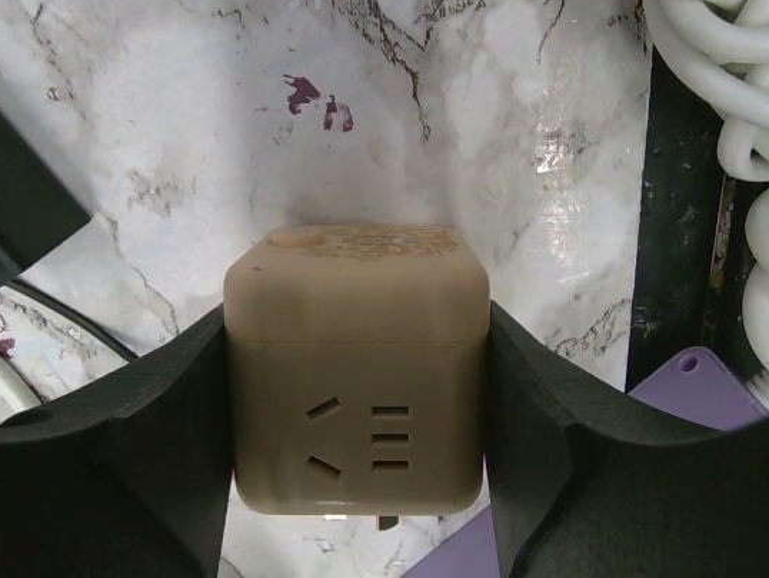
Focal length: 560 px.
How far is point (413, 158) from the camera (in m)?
0.16
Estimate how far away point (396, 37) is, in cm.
14.5
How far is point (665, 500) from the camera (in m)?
0.05
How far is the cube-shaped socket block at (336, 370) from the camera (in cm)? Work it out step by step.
Actual size ≈ 5.3 cm
Edges: (230, 370), (485, 370)
Size in pixels = 485 − 230 = 255 px
Distance = focal length × actual size / size in pixels = 560 × 5.3 / 255 = 11.6 cm
